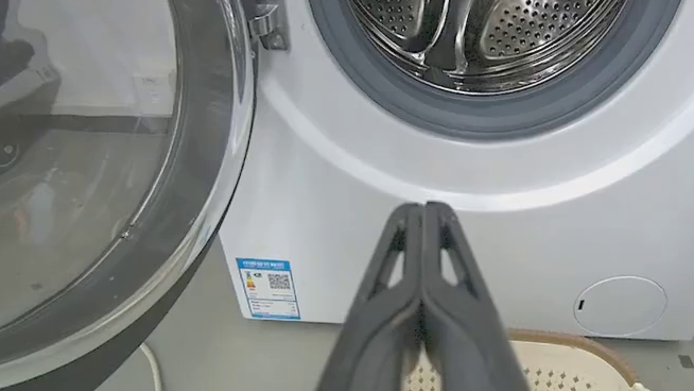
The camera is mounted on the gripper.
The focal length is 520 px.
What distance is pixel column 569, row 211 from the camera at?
about 0.538 m
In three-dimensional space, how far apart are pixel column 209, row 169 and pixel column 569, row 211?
about 0.375 m
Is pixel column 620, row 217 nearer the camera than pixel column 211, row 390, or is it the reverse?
pixel column 620, row 217
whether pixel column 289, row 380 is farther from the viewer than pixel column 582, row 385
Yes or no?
yes
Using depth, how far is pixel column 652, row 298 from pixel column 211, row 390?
about 0.562 m
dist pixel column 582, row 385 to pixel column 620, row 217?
about 0.184 m
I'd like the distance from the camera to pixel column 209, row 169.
about 0.368 m
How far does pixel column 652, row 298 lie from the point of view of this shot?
about 0.588 m
